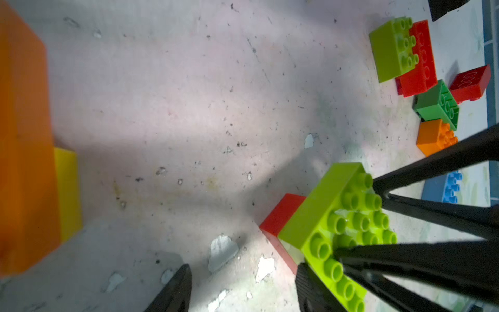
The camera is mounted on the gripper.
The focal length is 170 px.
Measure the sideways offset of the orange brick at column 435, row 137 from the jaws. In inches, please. right: 8.8 inches
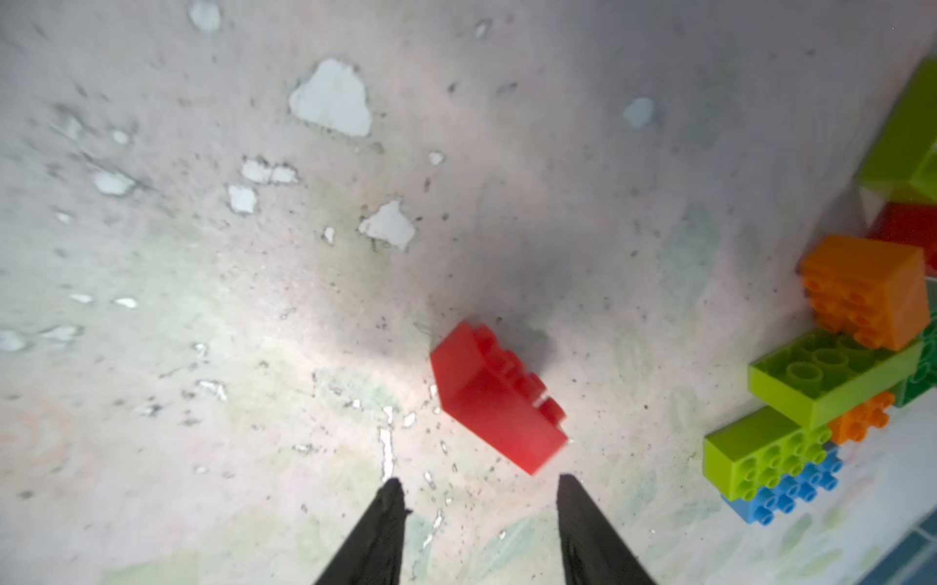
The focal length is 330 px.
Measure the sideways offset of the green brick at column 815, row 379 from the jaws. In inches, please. right: 6.7 inches
